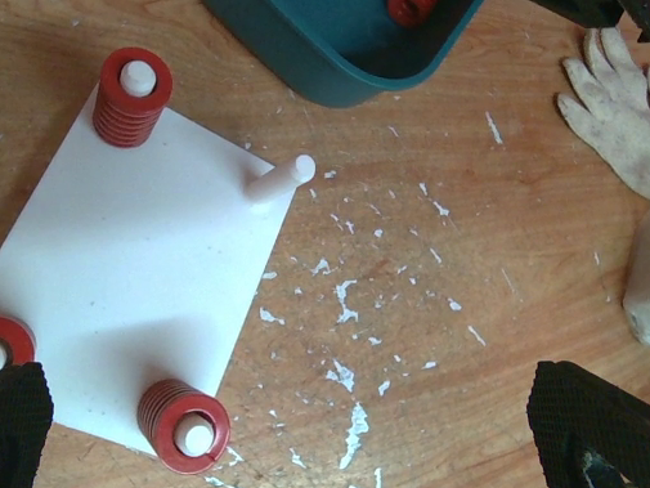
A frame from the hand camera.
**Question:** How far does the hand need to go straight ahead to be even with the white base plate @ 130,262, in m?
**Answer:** 0.137 m

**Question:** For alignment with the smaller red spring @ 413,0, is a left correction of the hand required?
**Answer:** No

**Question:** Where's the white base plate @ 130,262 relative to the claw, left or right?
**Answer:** Left

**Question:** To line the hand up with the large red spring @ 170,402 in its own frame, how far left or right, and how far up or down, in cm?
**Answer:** Left: 4.5 cm and down: 7.9 cm

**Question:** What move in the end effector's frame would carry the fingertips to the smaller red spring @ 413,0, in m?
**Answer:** Right: 0.086 m, up: 0.053 m and forward: 0.304 m

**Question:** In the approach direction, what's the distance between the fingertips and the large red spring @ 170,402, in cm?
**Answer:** 7.0 cm

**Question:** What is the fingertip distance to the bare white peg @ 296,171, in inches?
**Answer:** 5.5 in

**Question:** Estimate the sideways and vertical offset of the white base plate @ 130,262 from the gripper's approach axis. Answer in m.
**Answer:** Left: 0.077 m and down: 0.057 m

